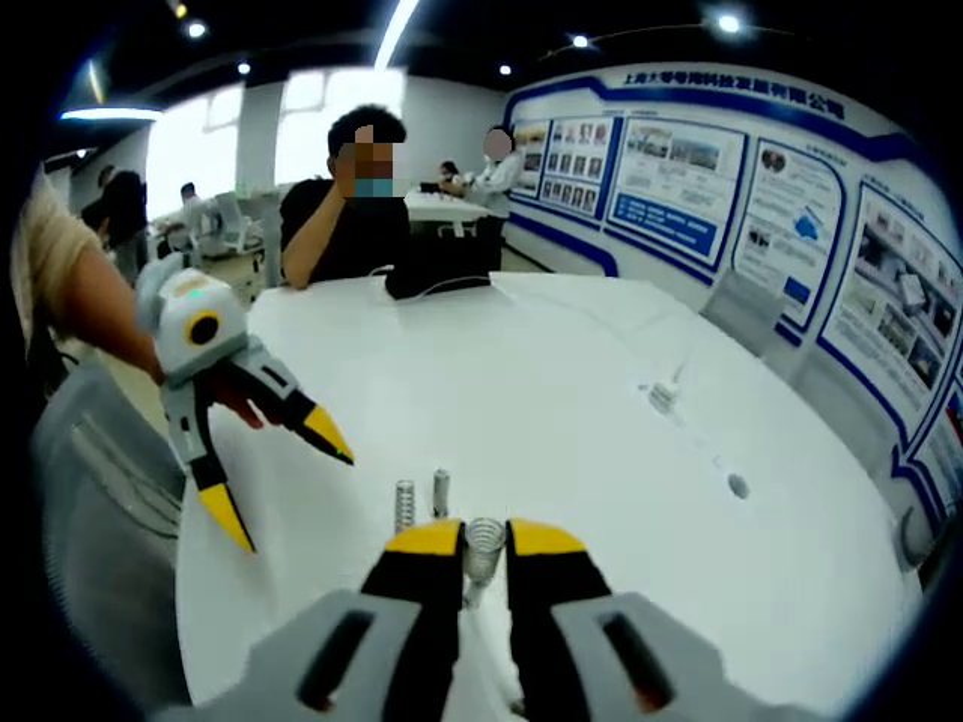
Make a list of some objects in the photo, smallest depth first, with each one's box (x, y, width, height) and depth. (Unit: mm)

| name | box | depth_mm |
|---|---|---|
| black bag | [385, 236, 106, 63] | 564 |
| gray chair | [700, 271, 84, 87] | 1328 |
| blue white poster | [608, 119, 137, 149] | 1748 |
| blue white poster | [539, 117, 75, 100] | 2636 |
| blue white poster | [513, 120, 36, 77] | 3269 |

